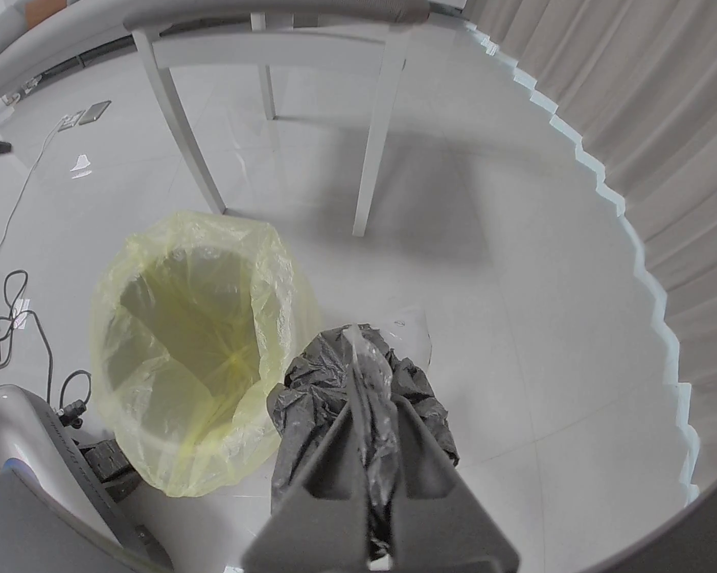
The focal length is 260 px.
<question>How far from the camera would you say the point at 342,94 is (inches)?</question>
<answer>30.8</answer>
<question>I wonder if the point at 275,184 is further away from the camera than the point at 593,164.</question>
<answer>No.</answer>
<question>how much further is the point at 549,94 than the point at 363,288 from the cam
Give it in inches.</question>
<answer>15.8</answer>
